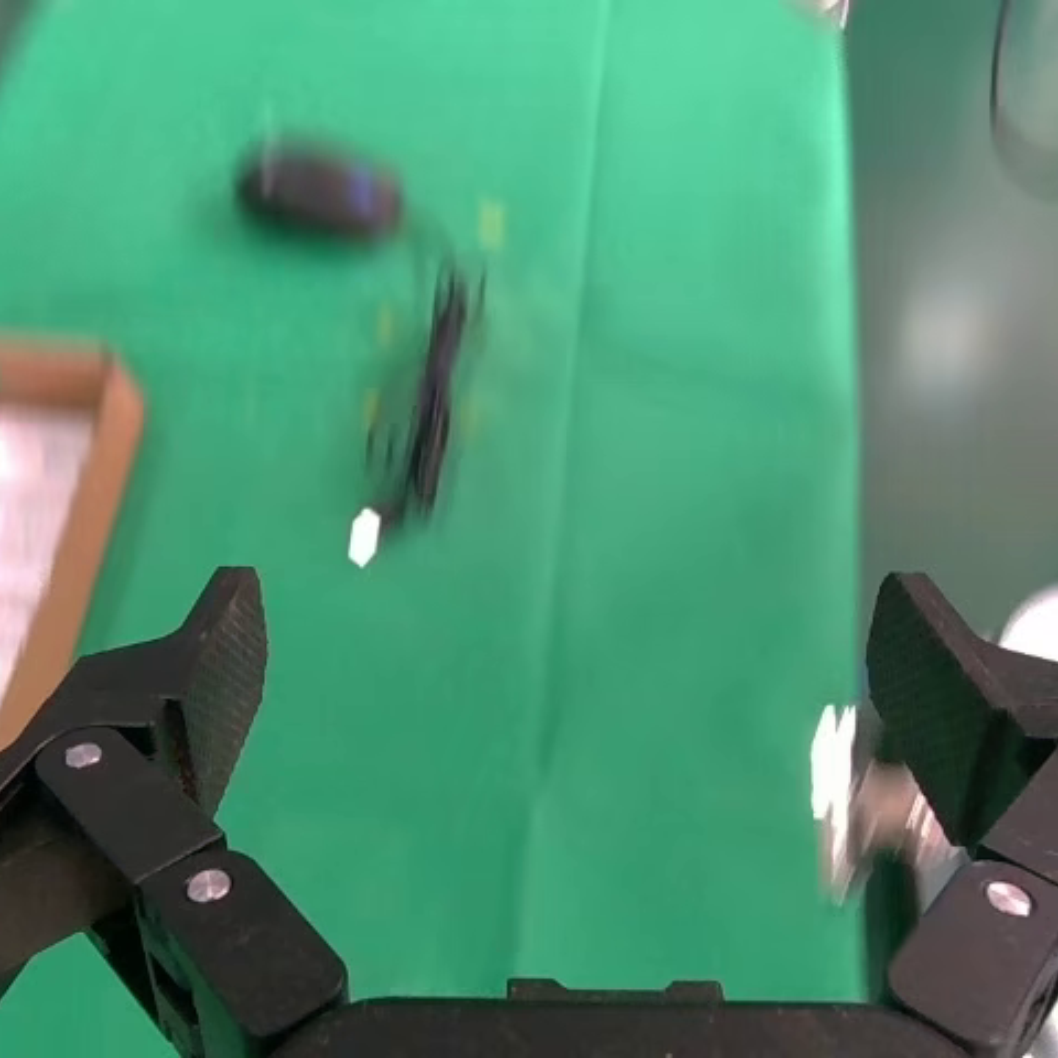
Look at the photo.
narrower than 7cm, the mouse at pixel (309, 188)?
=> Yes.
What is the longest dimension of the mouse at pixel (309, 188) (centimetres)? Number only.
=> 9.8
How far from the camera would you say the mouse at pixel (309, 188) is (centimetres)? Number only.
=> 55.8
